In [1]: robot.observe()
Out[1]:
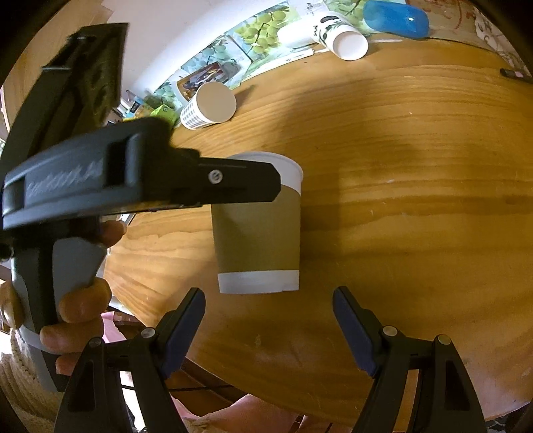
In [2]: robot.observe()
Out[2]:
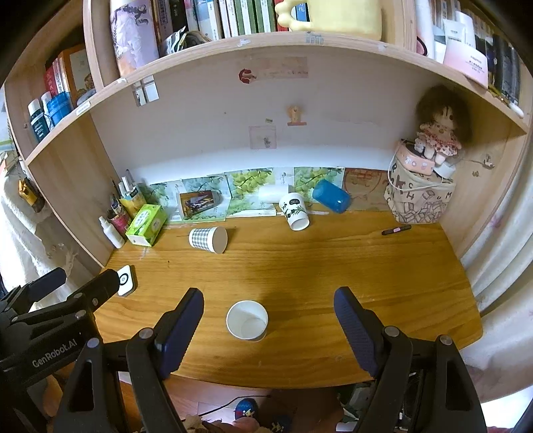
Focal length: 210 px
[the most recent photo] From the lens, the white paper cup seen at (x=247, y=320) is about 35 cm away.
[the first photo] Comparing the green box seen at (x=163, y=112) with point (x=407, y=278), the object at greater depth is the green box seen at (x=163, y=112).
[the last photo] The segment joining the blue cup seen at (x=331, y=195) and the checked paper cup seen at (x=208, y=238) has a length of 36 cm.
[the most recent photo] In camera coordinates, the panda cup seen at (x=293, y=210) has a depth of 53 cm.
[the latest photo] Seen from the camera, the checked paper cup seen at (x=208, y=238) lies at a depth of 48 cm.
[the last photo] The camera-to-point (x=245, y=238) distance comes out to 55 cm.
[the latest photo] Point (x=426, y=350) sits 6 cm from the camera.
